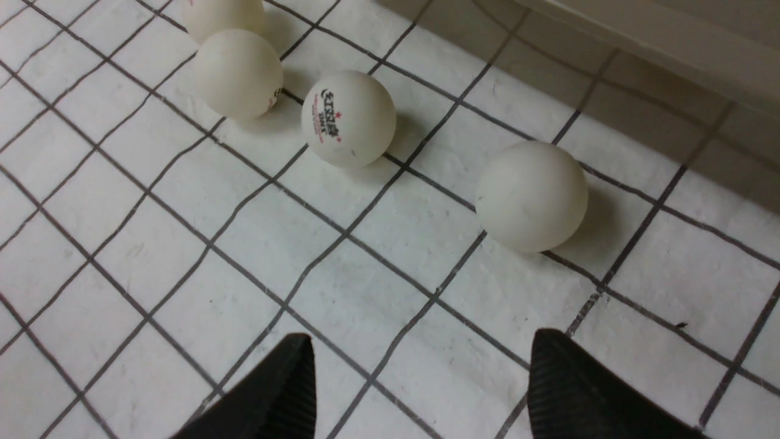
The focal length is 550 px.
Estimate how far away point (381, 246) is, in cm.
22.6
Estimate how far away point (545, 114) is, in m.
0.238
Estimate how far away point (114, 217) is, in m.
0.263
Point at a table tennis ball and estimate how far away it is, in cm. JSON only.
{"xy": [532, 188], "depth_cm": 18.6}
